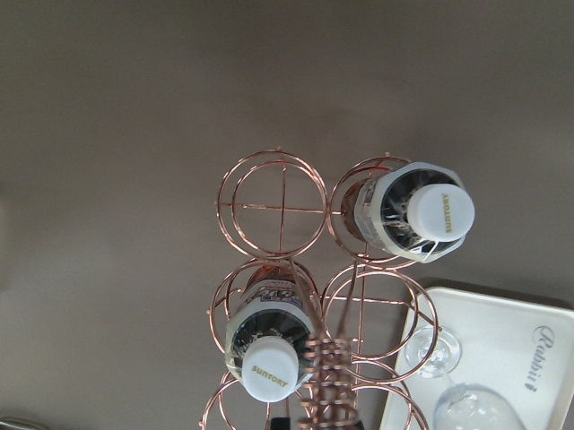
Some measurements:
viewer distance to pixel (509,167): 47.0 cm
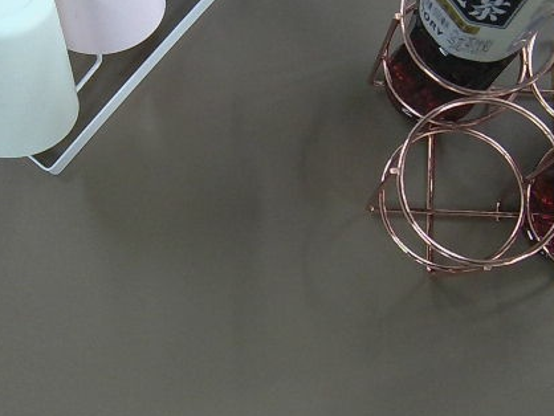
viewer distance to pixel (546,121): 42.9 cm
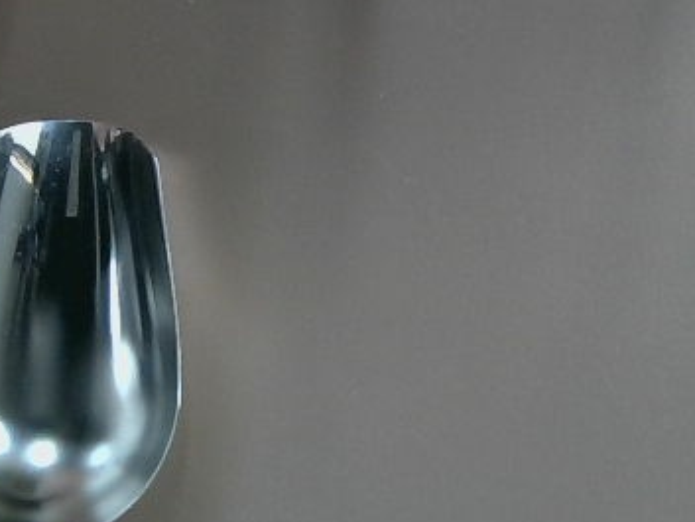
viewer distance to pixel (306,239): 34.7 cm
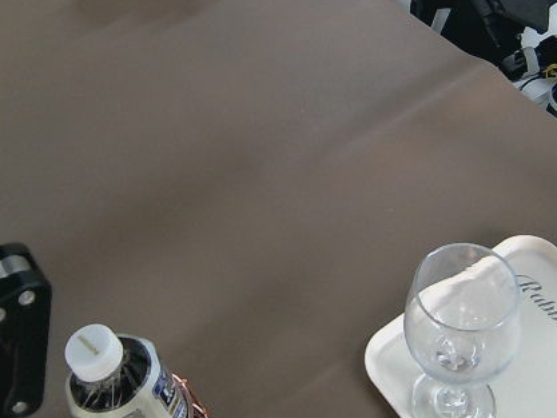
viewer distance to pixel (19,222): 74.1 cm
